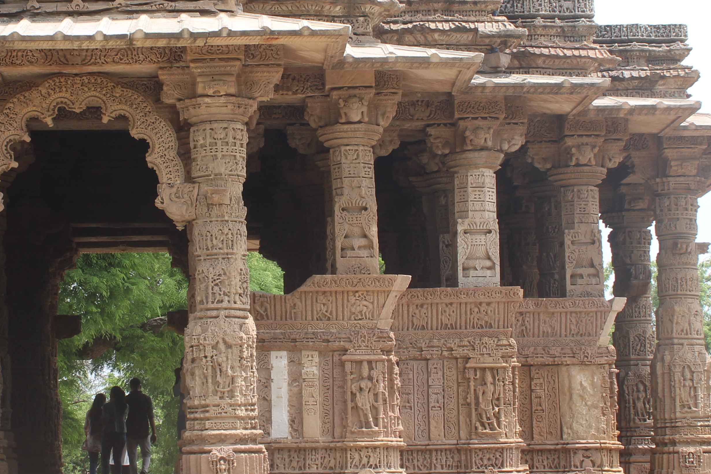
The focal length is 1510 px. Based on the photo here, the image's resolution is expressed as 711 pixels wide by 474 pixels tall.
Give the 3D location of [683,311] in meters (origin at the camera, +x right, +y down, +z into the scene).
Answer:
(3.16, 0.71, 14.99)

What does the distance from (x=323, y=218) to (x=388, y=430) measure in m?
4.10

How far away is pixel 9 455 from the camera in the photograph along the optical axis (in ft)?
43.7

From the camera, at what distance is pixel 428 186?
14.8 meters

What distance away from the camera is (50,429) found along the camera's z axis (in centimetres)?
1766

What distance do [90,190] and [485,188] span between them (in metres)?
6.26

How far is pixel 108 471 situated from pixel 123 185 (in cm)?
451

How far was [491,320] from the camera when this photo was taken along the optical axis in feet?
41.6

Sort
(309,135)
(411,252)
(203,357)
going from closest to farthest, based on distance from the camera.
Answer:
(203,357), (309,135), (411,252)

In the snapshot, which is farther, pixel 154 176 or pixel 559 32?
pixel 154 176

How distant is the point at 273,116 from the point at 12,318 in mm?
5222

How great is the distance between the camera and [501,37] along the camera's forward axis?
13.6 meters

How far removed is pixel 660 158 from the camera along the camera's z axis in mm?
15458

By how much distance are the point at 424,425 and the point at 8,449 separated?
3682 millimetres

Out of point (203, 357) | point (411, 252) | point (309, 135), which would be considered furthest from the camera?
point (411, 252)

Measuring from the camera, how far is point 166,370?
91.4ft

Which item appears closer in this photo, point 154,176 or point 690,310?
point 690,310

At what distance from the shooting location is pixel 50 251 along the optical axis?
17981 mm

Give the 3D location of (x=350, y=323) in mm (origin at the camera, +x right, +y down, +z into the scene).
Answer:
(-42, 684, 11988)

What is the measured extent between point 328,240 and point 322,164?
33.3 inches

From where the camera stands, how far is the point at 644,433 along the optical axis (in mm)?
15224

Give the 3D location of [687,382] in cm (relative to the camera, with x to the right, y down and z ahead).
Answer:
(317, 139, 1491)
